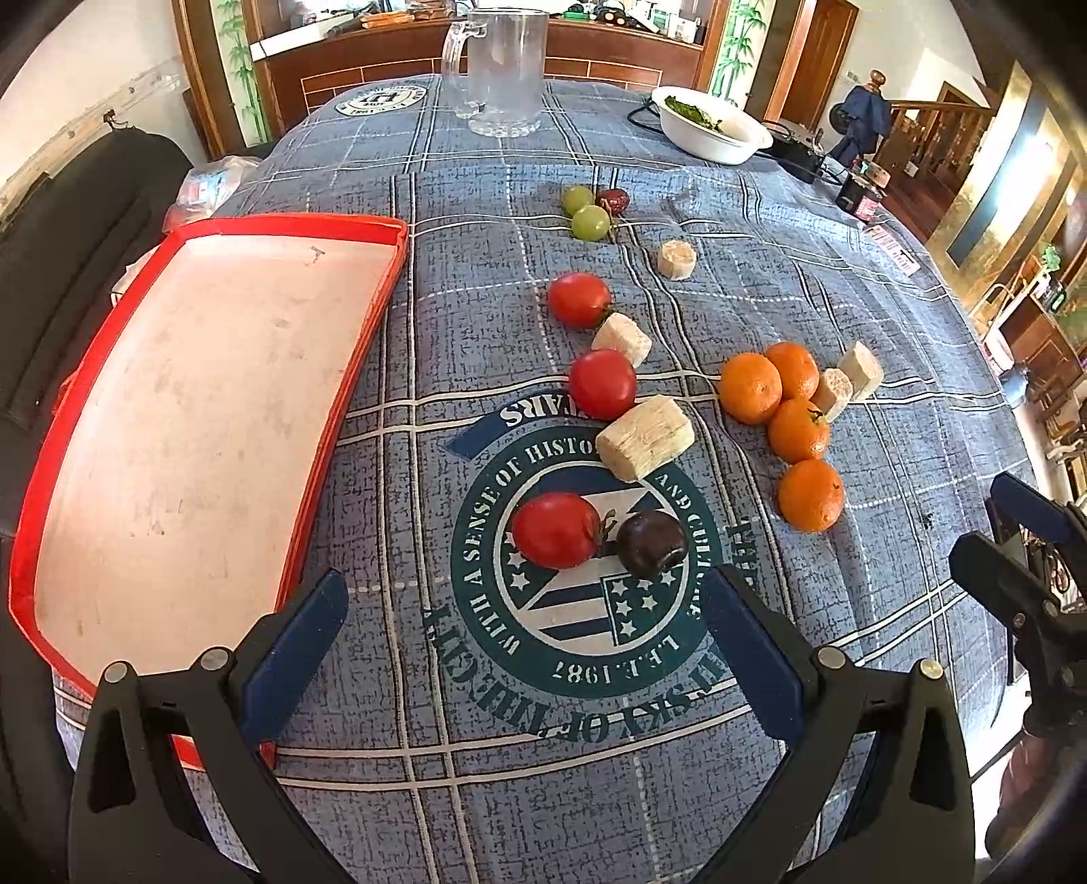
Question: If you stuck a marker halfway between the orange at 749,391 and the red tomato at 556,529, which side of the marker would the orange at 749,391 be on, left or right?
Answer: right

Question: If the gripper ignored the item closer to the image's top edge, which of the red tomato at 556,529 or the orange at 749,391 would it pick?
Answer: the red tomato

Question: If you rotated the image a half turn, which side of the orange at 749,391 would the red tomato at 556,529 be on, right or left?
Answer: right

